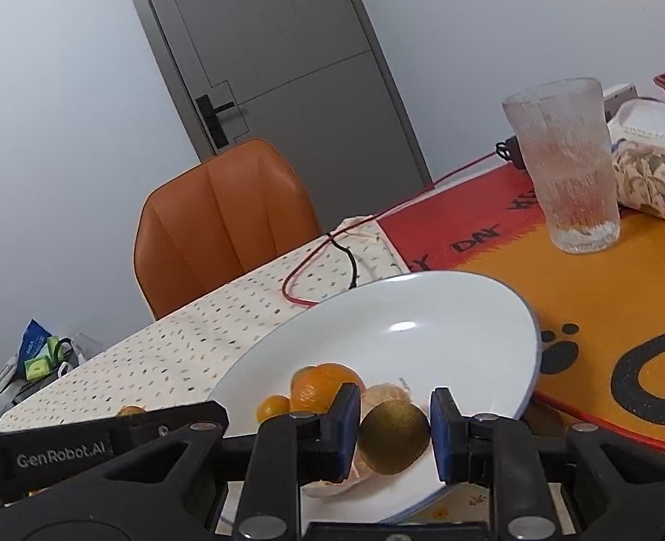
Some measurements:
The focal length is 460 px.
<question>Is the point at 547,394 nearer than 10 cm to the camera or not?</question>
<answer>No.</answer>
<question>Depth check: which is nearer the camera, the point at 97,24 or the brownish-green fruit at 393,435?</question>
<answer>The brownish-green fruit at 393,435.</answer>
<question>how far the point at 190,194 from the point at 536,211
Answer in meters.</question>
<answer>0.909 m.</answer>
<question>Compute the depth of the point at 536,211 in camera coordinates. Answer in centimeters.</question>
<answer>43.0 cm.</answer>
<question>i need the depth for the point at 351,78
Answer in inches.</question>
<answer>74.0 in.</answer>
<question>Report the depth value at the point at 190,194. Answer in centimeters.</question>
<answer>112.5 cm.</answer>
